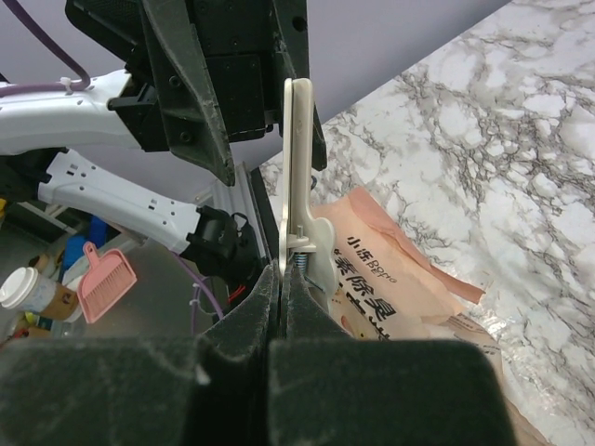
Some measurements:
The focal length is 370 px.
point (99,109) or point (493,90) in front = point (99,109)
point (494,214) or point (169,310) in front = point (494,214)
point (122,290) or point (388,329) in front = point (388,329)
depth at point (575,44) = 21.9 inches
